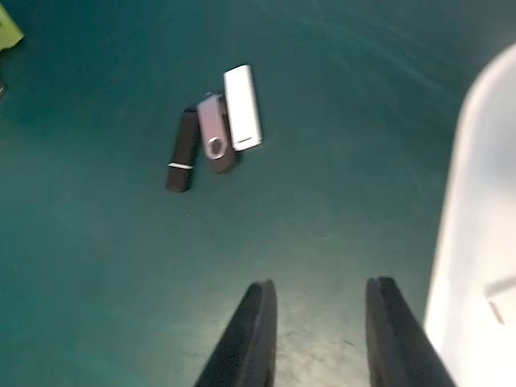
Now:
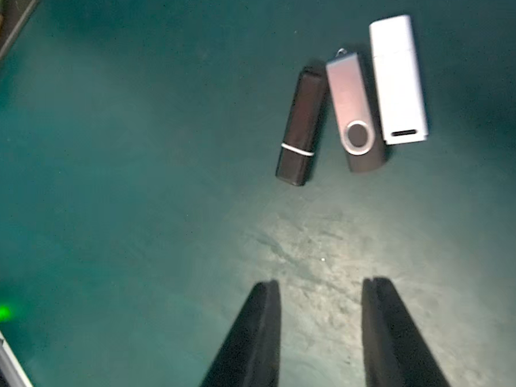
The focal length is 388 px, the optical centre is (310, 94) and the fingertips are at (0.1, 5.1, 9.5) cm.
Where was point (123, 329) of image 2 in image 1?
[48, 349]
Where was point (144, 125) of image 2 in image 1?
[75, 175]
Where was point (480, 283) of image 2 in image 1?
[296, 234]
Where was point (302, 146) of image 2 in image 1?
[183, 162]
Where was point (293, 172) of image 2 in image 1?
[178, 183]
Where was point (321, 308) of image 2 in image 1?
[198, 283]
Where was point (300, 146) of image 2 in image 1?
[181, 162]
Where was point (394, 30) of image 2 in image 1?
[239, 75]
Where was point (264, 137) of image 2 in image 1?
[159, 165]
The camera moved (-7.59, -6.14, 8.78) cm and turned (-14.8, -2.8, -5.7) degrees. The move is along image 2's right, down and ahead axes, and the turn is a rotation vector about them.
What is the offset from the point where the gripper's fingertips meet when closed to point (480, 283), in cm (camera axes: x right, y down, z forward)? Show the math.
In image 1: (296, 234)
Lens distortion: small
Without the rotation = (296, 234) rotated by (14.8, 2.8, 5.7) degrees = (307, 127)
Parallax in x = 307 - 480 = -173 px
Pixels from centre = 307 - 310 = -3 px
Depth = (focal length * move right - pixels from centre * move ahead) / parallax = (388 * (-7.59) - (-3) * 8.78) / (-173) = (-2944.92 - (-26.34)) / (-173) = -2918.58 / (-173) = 16.9 cm
Right of the camera ~ 7.3 cm
Down from the camera ~ 7.7 cm
From the fingertips = (right, down, depth) - fingertips = (7.3, 7.7, 16.9) - (0.1, 5.1, 9.5) = (7.2, 2.6, 7.4) cm
Is that point where the fingertips would close? no
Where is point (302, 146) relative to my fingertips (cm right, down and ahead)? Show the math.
In image 1: (183, 162)
Lens distortion: small
Without the rotation = (183, 162) rotated by (14.8, 2.8, 5.7) degrees = (204, 49)
Parallax in x = 204 - 302 = -98 px
Pixels from centre = 204 - 310 = -106 px
Depth = (focal length * move right - pixels from centre * move ahead) / parallax = (388 * (-7.59) - (-106) * 8.78) / (-98) = (-2944.92 - (-930.68)) / (-98) = -2014.24 / (-98) = 20.6 cm
Right of the camera = (x - centre x) * depth / focal length = (302 - 310) * 20.6 / 388 = -0.4 cm
Down from the camera = (y - centre y) * depth / focal length = (146 - 94) * 20.6 / 388 = 2.8 cm
From the fingertips = (right, down, depth) - fingertips = (-0.4, 2.8, 20.6) - (0.1, 5.1, 9.5) = (-0.5, -2.3, 11.1) cm
Is that point where the fingertips would close? no
